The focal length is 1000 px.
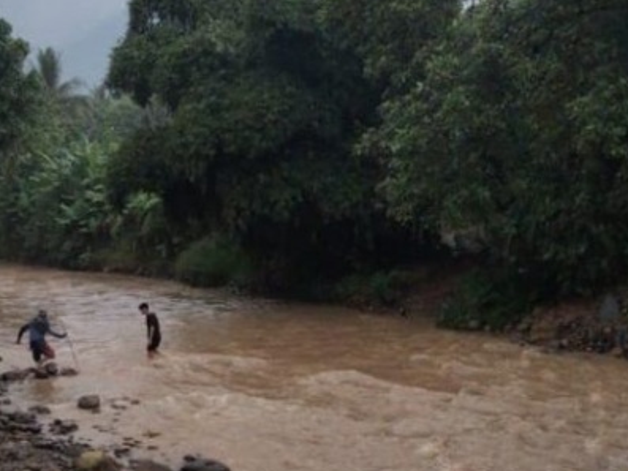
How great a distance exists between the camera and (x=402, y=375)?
1443 centimetres

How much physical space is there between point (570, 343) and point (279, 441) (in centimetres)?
714

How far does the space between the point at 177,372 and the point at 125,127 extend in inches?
1800

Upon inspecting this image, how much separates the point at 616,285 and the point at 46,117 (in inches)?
1158

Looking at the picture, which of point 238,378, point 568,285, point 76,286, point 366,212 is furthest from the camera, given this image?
point 76,286

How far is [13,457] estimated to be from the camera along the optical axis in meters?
9.22

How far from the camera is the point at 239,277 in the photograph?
1051 inches

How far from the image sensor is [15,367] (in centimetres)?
1553

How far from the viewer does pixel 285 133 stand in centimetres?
2166

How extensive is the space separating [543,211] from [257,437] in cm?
804

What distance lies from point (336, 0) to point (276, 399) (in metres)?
5.04

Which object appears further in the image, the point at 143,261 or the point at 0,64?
the point at 0,64

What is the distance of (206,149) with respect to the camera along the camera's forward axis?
21551 millimetres

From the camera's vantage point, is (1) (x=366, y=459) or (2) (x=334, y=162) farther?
(2) (x=334, y=162)

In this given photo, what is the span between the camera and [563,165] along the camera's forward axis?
643 inches

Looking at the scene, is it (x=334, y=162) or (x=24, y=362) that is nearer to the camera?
(x=24, y=362)

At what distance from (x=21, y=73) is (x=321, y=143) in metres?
20.2

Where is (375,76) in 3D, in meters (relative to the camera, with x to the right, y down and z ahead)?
(1.28, -3.31, 20.86)

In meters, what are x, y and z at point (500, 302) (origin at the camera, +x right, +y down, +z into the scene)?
(3.41, 1.23, 18.42)

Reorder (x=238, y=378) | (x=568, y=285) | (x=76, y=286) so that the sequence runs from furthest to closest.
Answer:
(x=76, y=286), (x=568, y=285), (x=238, y=378)

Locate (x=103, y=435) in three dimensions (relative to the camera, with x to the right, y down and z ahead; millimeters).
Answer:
(-2293, 2181, 10832)

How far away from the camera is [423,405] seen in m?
12.4

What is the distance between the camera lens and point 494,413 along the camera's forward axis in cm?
1189
